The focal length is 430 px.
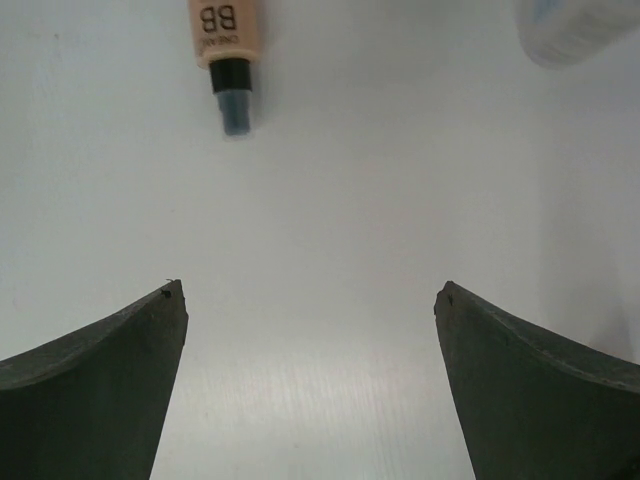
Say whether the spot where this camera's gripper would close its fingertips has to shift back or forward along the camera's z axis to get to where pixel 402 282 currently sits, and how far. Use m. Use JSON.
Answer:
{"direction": "forward", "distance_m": 0.113}

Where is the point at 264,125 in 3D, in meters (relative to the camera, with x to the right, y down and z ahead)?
(-0.034, -0.070, 0.262)

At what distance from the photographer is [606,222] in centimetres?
24.0

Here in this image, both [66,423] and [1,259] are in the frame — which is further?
[1,259]

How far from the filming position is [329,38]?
0.25 m

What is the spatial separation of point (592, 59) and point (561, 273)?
117 millimetres

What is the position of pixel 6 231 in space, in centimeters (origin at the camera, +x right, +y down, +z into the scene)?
(-22.3, -0.6, 30.2)

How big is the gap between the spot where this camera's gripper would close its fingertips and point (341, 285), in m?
0.12

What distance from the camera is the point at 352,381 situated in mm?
277

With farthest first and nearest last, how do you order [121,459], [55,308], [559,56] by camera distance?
1. [55,308]
2. [559,56]
3. [121,459]

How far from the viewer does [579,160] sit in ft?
0.78

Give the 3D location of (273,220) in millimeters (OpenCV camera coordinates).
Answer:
(-29, -12, 270)

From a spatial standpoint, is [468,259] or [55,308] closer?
[468,259]

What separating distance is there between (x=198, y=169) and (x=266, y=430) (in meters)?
0.18

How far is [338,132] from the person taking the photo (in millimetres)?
256

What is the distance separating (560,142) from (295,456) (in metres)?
0.26

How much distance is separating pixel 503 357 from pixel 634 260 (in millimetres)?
197

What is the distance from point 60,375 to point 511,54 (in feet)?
0.83

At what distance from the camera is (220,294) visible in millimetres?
283

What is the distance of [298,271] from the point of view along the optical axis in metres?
0.27

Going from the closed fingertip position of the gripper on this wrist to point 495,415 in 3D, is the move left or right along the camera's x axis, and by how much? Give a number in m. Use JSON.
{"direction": "right", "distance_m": 0.044}

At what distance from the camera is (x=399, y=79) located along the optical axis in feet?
0.81

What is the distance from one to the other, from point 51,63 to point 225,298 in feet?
0.63

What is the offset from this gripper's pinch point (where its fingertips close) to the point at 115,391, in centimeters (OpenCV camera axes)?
(-4.2, 1.6, -5.5)

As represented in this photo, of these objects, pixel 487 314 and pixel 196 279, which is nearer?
pixel 487 314

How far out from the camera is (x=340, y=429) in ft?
0.93

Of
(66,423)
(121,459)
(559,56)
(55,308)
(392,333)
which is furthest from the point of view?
(55,308)
